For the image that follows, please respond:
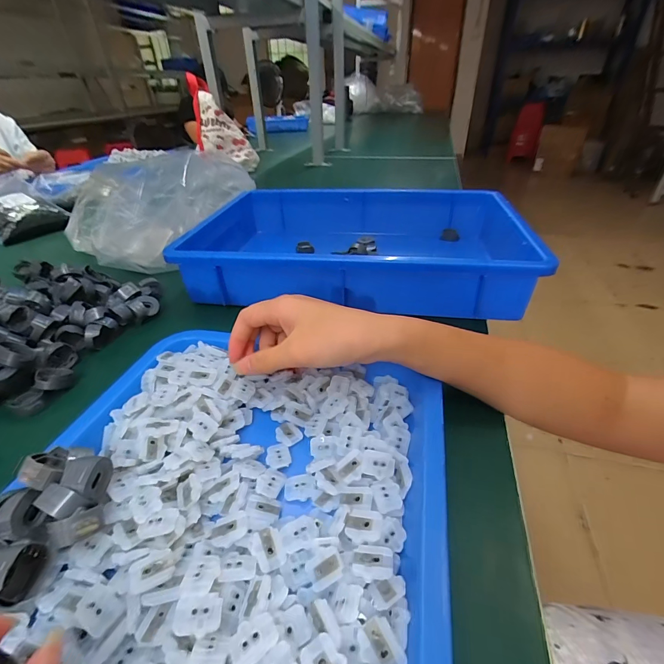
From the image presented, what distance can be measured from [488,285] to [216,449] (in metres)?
0.295

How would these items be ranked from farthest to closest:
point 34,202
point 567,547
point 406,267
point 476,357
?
point 567,547 > point 34,202 > point 406,267 > point 476,357

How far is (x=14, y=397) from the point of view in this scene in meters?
0.314

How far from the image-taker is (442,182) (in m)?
1.248

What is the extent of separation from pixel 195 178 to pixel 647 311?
6.312 ft

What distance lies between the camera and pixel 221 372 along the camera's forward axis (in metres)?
0.303

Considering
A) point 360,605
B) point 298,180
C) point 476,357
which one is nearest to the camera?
point 360,605

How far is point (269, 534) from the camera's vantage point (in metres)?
0.204

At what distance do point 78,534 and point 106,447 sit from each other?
0.231ft

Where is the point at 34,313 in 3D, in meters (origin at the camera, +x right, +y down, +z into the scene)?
(-0.303, -0.019, 0.357)

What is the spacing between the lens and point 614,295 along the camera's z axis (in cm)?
164.2

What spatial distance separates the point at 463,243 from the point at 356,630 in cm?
52.8

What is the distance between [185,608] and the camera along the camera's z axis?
0.555ft

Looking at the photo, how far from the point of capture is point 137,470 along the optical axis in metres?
0.232

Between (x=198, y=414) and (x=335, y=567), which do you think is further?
(x=198, y=414)

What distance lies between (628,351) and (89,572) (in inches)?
71.14

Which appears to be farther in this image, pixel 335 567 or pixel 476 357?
pixel 476 357

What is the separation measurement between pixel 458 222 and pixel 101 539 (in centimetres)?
58.4

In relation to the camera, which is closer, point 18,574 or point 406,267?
point 18,574

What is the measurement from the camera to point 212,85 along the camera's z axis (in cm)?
113.0

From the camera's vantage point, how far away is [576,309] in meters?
1.539

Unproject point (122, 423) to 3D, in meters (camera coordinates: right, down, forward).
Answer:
(-0.156, 0.068, 0.260)

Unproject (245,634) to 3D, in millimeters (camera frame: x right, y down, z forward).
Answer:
(-40, 139, 161)
